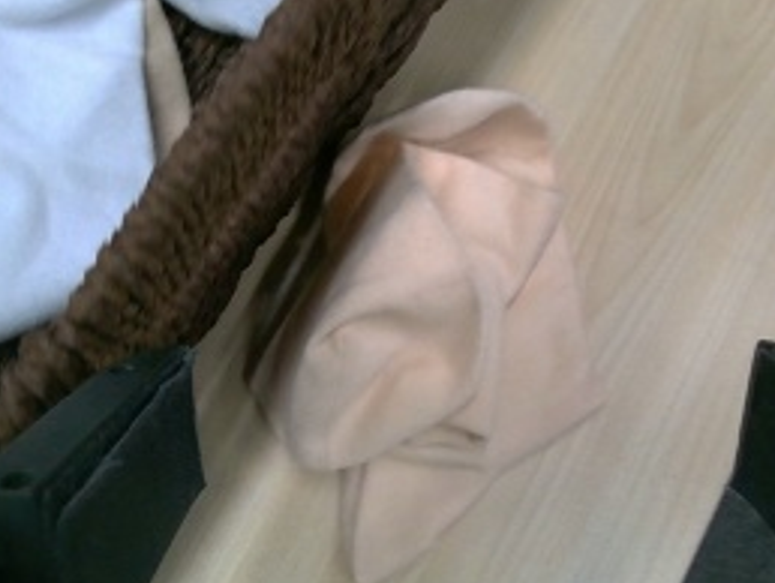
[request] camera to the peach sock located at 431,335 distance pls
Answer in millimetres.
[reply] 208 millimetres
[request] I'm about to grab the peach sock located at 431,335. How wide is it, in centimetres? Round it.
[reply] 12 centimetres
